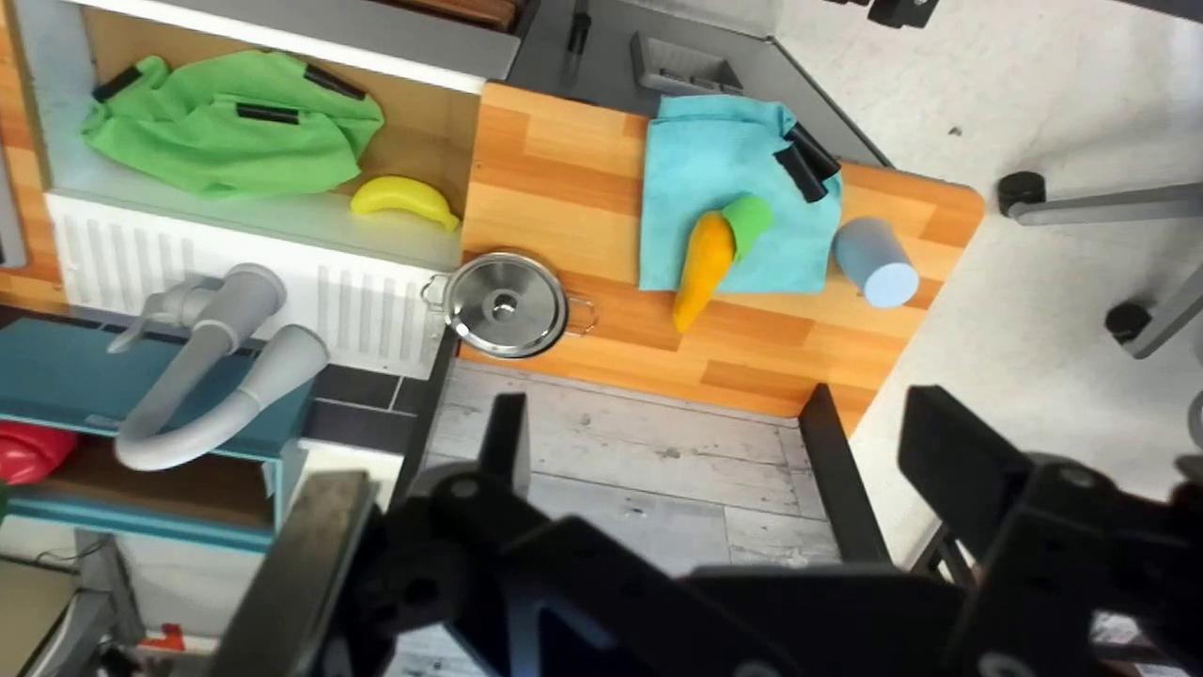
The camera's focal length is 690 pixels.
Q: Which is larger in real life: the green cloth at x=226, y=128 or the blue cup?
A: green cloth
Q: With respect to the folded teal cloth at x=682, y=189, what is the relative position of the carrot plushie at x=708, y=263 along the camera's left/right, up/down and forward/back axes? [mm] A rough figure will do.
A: 19 right, 56 down and 2 forward
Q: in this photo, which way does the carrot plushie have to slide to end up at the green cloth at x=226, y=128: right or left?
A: left
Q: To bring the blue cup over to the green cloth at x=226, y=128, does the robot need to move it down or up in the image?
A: up
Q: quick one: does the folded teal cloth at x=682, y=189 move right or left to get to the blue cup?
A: right
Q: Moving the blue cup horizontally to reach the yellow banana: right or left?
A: left
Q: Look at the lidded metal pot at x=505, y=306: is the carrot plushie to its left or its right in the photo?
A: right
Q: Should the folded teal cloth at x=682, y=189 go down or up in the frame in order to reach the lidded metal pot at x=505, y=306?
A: down
